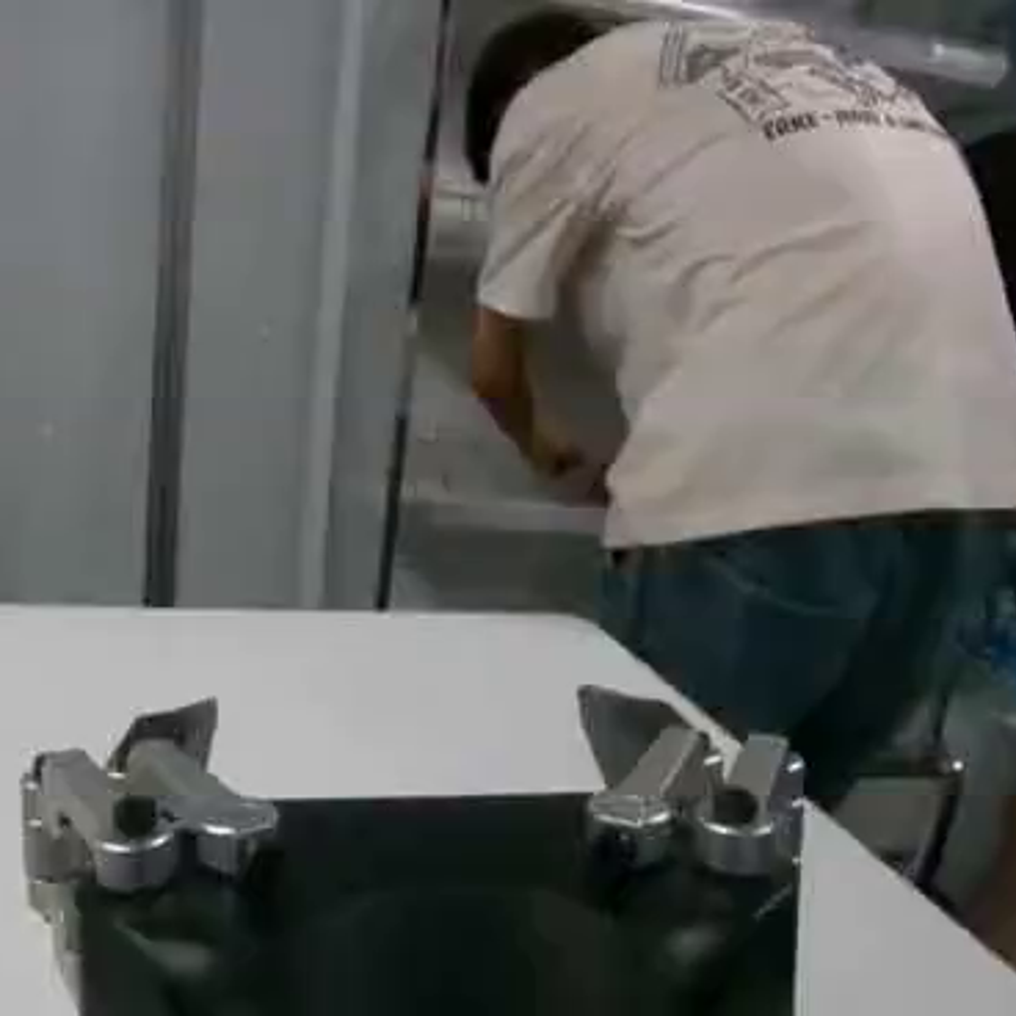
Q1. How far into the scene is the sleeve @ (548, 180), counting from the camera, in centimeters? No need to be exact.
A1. 89 cm

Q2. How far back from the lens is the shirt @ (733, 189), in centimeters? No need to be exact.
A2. 73 cm

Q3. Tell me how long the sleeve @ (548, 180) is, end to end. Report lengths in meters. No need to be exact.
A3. 0.19 m

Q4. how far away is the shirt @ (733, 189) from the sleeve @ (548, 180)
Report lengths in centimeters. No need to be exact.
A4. 21 cm

